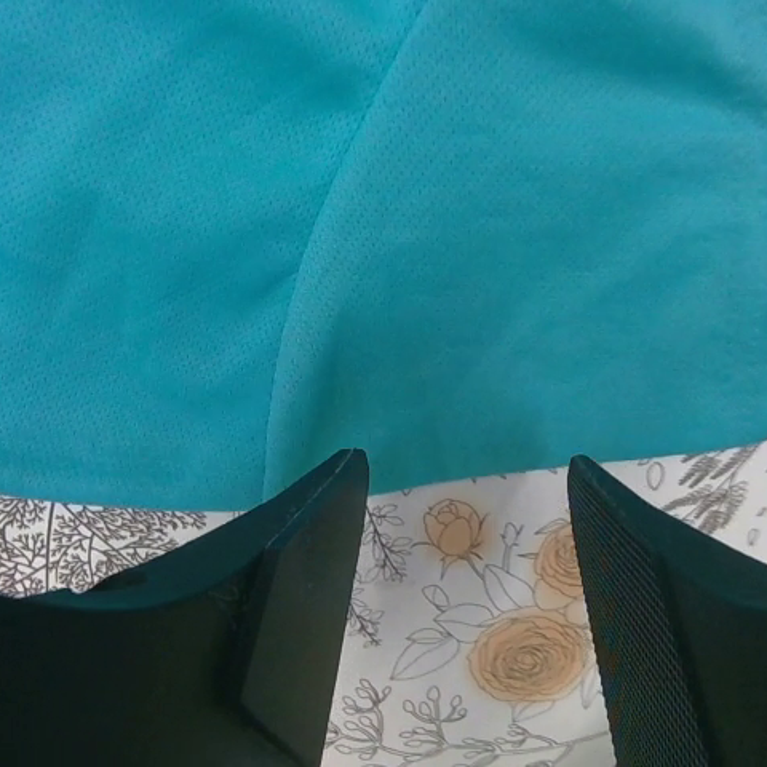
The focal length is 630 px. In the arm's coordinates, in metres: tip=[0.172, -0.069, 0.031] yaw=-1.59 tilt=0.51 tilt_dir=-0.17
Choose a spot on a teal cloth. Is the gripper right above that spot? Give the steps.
Teal cloth: at (454, 238)
Spot straight below the gripper: (457, 430)
Error right in the image ≈ 0.000 m
Error up in the image ≈ 0.050 m
Image right, in the arm's axes = (cos(yaw), sin(yaw)) = (cos(-1.59), sin(-1.59)) = (-0.019, -1.000)
Image up, in the arm's axes = (-sin(yaw), cos(yaw)) = (1.000, -0.019)
Move = error right × image right + error up × image up = 0.000 × (-0.019, -1.000) + 0.050 × (1.000, -0.019) = (0.050, -0.001) m
Goal = tip + move = (0.172, -0.069) + (0.050, -0.001) = (0.222, -0.070) m
Distance to move = √(0.050² + (-0.001)²) = 0.050 m
Lined up (within 0.02 m)? 0.050 ≥ 0.02, so no
